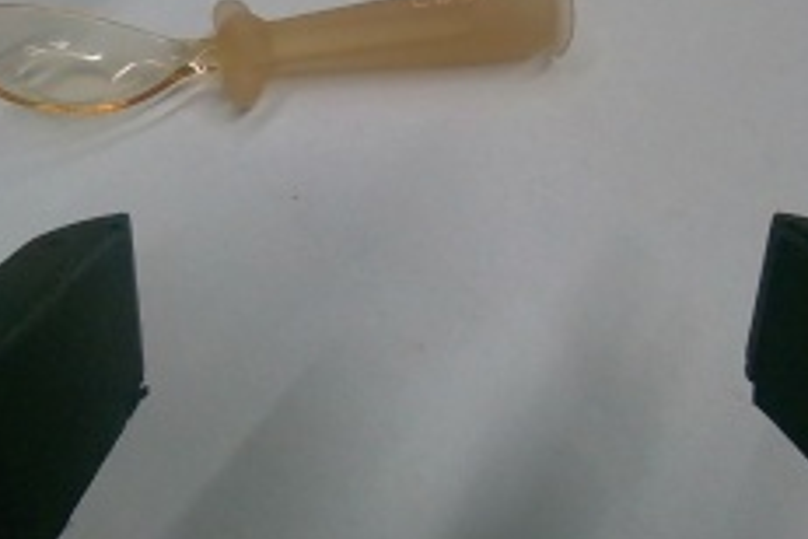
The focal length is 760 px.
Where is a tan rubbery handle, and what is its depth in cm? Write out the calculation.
Pixel: (498, 19)
Endpoints: (218, 56), (573, 18)
Apparent size = √((573 − 218)² + (56 − 18)²) = 357 px
Real size ≈ 8.5 cm
Distance from the camera = focal length × real size / apparent size = 760 × 8.5 / 357 = 18.1 cm
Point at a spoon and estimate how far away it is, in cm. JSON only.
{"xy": [61, 61], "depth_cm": 17.1}
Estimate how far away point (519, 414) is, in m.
0.131
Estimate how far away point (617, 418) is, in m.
0.132
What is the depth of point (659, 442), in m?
0.130
